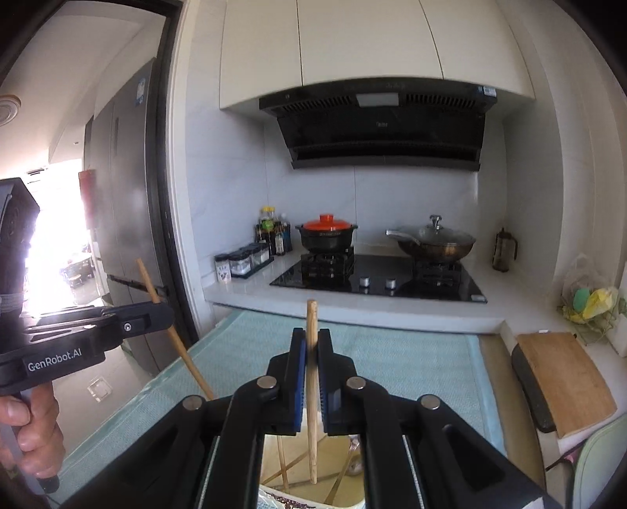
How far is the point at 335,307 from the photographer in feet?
2.238

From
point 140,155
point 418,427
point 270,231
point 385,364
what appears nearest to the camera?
point 418,427

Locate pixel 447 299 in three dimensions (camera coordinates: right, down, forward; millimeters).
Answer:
(427, 89, 659)

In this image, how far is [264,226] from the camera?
3.777 ft

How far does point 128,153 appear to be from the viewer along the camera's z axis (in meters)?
0.734

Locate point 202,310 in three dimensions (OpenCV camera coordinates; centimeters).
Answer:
(-41.3, 15.3, 85.7)

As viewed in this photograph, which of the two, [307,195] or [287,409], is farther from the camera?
[307,195]

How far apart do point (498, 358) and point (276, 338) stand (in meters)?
0.613

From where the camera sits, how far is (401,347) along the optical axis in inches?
22.15

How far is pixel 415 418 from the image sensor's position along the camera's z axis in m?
0.065

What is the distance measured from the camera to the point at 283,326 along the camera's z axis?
701 mm

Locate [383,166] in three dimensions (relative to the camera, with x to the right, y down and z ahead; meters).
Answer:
(0.342, -0.491, 1.015)

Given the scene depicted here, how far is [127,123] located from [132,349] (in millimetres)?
1494

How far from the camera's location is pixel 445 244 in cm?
68.3

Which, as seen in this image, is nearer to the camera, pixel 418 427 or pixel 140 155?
pixel 418 427

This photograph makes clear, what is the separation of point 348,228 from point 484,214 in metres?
0.695

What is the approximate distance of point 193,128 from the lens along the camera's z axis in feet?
2.286

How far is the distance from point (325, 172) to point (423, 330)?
0.863m

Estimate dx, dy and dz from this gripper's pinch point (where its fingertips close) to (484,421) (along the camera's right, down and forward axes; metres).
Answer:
(0.335, 0.253, 0.171)

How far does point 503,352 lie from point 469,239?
41.6 cm

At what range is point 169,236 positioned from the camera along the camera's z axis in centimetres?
74.2

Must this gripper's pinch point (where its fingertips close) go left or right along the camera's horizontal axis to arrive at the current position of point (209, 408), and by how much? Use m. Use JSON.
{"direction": "left", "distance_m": 0.036}

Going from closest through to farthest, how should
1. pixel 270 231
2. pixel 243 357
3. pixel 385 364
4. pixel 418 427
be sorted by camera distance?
pixel 418 427, pixel 385 364, pixel 243 357, pixel 270 231

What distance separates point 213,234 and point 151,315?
2.715 feet

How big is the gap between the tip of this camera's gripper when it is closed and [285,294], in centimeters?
66.3

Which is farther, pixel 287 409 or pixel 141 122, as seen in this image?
pixel 141 122

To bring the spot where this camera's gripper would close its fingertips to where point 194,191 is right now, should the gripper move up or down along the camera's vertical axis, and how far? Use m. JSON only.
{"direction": "up", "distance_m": 0.325}
